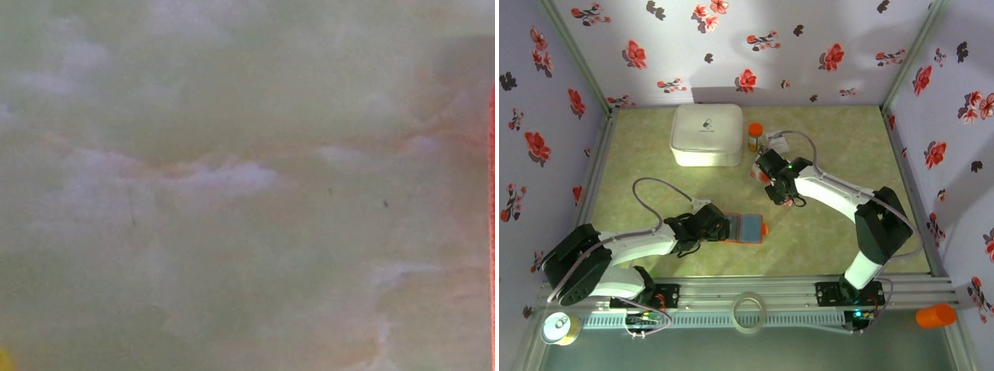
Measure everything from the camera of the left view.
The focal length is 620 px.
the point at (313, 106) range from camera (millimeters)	110
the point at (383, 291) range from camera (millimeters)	109
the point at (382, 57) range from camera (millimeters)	110
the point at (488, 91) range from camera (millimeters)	110
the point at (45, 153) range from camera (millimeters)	109
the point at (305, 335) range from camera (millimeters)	108
